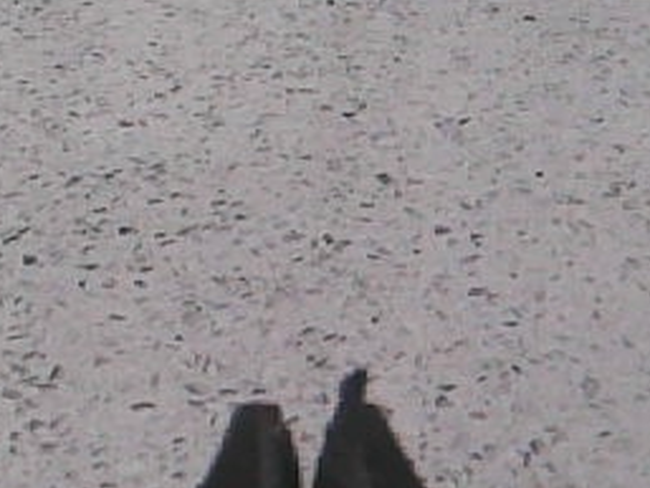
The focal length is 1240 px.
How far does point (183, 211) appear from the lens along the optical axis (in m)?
0.226

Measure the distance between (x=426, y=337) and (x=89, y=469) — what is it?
0.056 meters

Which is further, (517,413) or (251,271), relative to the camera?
(251,271)

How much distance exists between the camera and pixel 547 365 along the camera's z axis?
197mm

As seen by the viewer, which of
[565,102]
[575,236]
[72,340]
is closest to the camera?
[72,340]

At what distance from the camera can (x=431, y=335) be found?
0.662 ft

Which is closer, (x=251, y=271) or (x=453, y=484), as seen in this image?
(x=453, y=484)

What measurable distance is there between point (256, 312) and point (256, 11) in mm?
102

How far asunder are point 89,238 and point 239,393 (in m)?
0.046

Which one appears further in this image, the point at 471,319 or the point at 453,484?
the point at 471,319

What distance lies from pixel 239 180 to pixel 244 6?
0.226 ft

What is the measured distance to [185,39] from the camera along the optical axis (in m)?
0.275

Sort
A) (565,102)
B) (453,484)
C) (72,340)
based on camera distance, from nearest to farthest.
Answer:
(453,484) → (72,340) → (565,102)

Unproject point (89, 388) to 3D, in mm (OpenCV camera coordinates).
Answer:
(-36, 22, 192)

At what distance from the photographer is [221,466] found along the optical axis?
99 millimetres

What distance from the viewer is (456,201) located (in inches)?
9.03

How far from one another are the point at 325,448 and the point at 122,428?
3.51 inches

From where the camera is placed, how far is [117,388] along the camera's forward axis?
19.2cm

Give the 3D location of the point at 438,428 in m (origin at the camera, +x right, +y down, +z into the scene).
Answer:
(0.017, 0.027, 0.187)

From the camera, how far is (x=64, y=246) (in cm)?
21.8

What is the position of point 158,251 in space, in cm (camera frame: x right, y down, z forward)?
(-2.9, 0.1, 21.7)

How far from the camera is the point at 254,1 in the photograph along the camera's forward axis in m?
0.289

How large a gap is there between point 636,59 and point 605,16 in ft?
0.064
